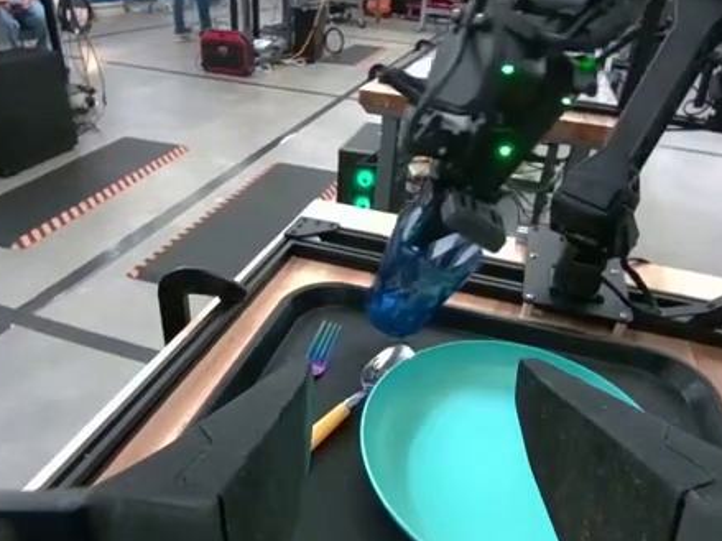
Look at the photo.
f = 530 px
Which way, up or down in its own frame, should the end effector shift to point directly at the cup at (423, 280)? down
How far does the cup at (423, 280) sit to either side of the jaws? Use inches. 1.3 inches right
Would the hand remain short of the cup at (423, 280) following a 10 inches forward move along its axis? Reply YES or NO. YES
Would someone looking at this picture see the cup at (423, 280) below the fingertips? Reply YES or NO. NO
